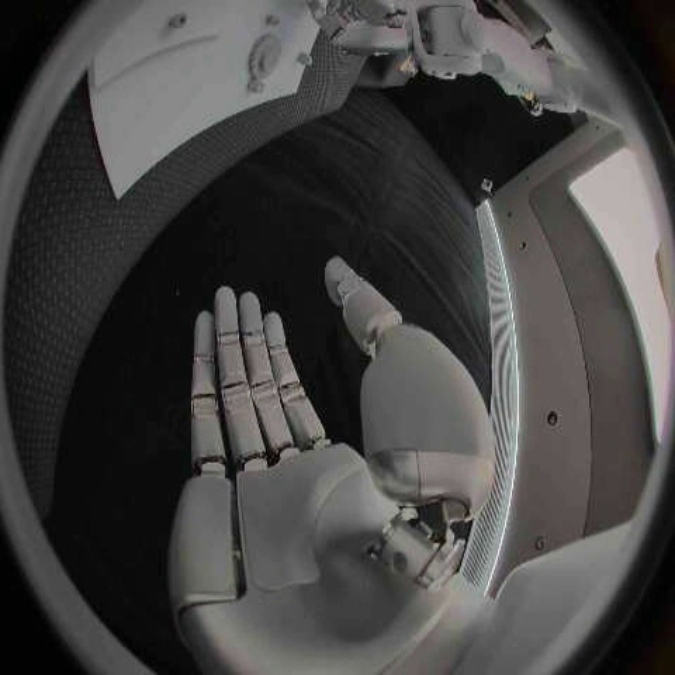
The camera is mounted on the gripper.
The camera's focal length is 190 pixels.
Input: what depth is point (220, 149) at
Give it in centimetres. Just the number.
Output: 22
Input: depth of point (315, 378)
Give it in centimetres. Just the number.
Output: 58
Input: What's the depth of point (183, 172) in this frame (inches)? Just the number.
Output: 7
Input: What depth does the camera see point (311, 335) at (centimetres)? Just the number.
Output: 61
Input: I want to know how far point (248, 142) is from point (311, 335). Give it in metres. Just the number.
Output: 0.46
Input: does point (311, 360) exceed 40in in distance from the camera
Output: no
